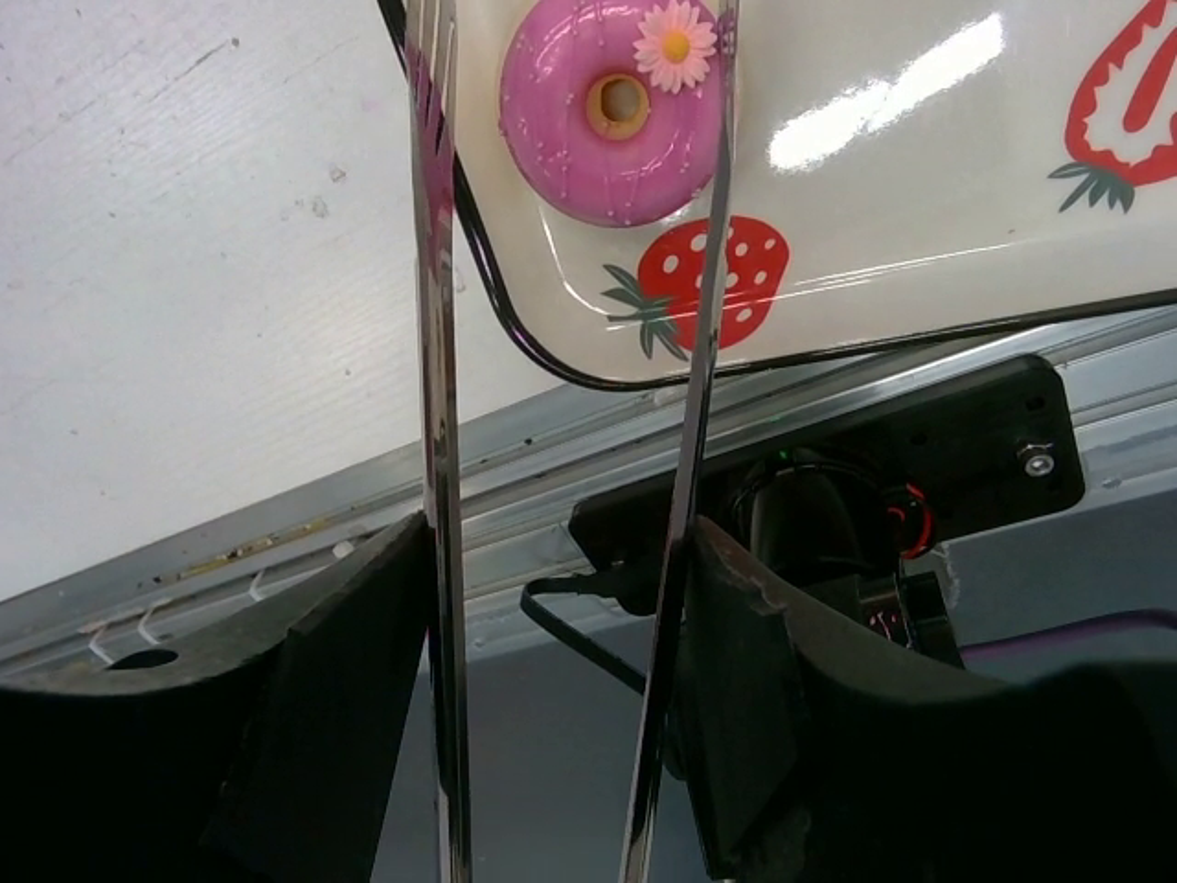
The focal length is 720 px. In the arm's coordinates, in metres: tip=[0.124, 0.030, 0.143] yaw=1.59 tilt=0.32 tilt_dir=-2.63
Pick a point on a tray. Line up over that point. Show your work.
Tray: at (959, 166)
Going straight down, the gripper lands at: (631, 291)
Error right in the image ~ 0.099 m
Error up in the image ~ 0.046 m
Image right, in the arm's axes = (cos(yaw), sin(yaw)) = (cos(1.59), sin(1.59)) = (-0.019, 1.000)
Image up, in the arm's axes = (-sin(yaw), cos(yaw)) = (-1.000, -0.019)
Move = error right * image right + error up * image up = 0.099 * (-0.019, 1.000) + 0.046 * (-1.000, -0.019) = (-0.048, 0.098) m
Target = tip + move = (0.124, 0.030) + (-0.048, 0.098) = (0.076, 0.128) m
Length of the move = sqrt((-0.048)**2 + 0.098**2) = 0.109 m
Lined up already (within 0.02 m)? 0.109 >= 0.02, so no
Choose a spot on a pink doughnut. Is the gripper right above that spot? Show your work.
Pink doughnut: at (571, 50)
Going straight down, the gripper lands at: (631, 291)
Error right in the image ~ -0.014 m
Error up in the image ~ 0.078 m
Image right, in the arm's axes = (cos(yaw), sin(yaw)) = (cos(1.59), sin(1.59)) = (-0.019, 1.000)
Image up, in the arm's axes = (-sin(yaw), cos(yaw)) = (-1.000, -0.019)
Move = error right * image right + error up * image up = -0.014 * (-0.019, 1.000) + 0.078 * (-1.000, -0.019) = (-0.078, -0.015) m
Target = tip + move = (0.124, 0.030) + (-0.078, -0.015) = (0.046, 0.015) m
Length of the move = sqrt((-0.078)**2 + (-0.015)**2) = 0.079 m
Lined up (within 0.02 m)? 0.079 >= 0.02, so no
